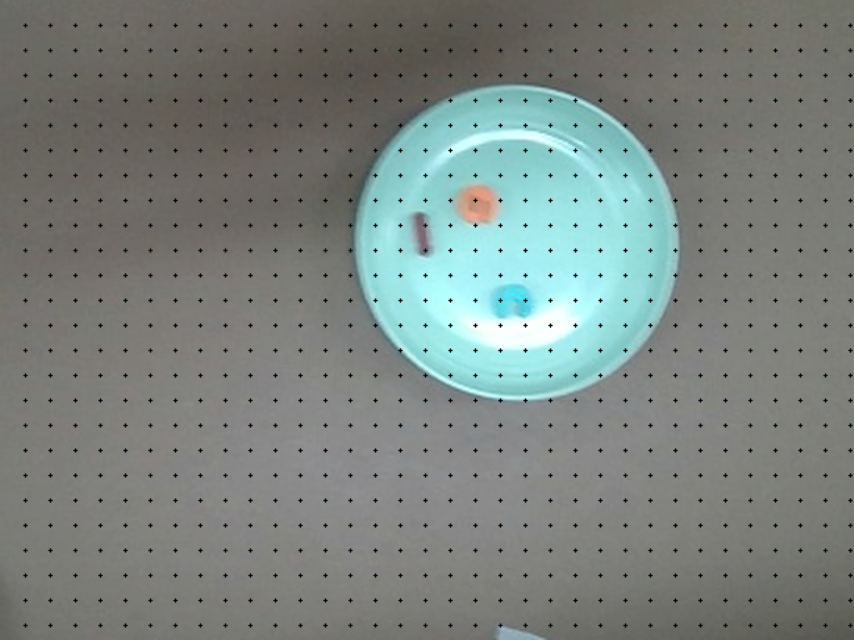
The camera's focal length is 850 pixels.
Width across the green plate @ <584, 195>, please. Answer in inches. 7.9
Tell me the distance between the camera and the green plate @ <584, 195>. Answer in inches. 21.5
